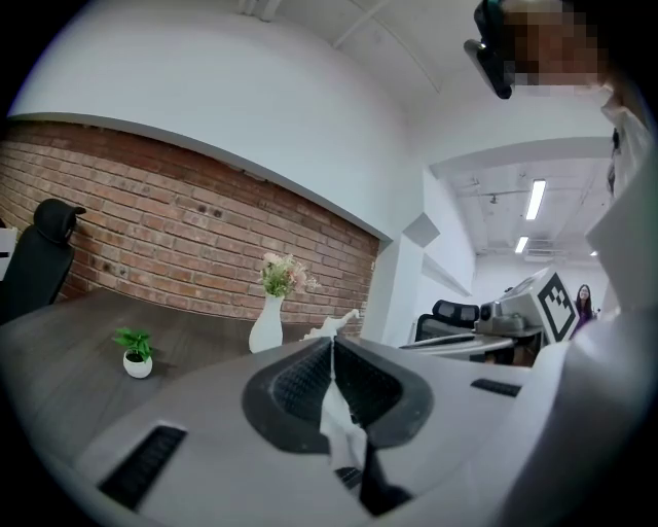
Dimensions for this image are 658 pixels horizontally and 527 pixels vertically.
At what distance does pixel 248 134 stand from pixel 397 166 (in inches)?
45.37

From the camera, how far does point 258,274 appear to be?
0.697 meters

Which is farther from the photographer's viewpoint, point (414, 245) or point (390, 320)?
point (414, 245)

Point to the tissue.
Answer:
(341, 424)

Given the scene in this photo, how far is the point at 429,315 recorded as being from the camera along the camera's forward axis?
1.059m

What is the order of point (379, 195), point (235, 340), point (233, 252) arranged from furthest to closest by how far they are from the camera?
point (379, 195), point (233, 252), point (235, 340)

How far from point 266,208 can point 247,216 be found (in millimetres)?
104

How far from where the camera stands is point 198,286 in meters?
0.542

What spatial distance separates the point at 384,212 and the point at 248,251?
89.1 centimetres

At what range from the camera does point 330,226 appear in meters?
0.929

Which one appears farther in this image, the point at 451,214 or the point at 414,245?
the point at 451,214

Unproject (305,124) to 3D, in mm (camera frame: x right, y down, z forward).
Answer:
(-126, -732, 642)

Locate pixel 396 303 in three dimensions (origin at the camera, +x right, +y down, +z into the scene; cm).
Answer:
(47.9, 28.1, 105.5)

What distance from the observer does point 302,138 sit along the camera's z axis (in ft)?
2.105

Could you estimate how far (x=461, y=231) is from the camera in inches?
109.12

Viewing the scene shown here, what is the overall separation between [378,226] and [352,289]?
466 millimetres

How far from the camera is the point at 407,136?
1282mm

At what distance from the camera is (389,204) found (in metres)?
1.064
